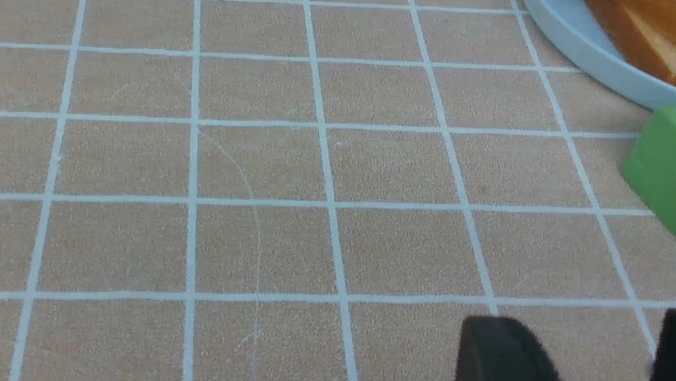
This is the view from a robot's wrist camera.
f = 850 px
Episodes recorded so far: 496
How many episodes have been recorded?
496 episodes
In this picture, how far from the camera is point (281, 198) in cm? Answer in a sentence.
It's roughly 28.9 centimeters from the lens.
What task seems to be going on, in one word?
Unclear
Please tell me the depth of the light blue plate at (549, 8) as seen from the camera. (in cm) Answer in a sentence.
I'd say 35.9 centimeters.
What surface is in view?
Tan surface with a pale grid
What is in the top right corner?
It is a light blue plate with what looks like bread on it.
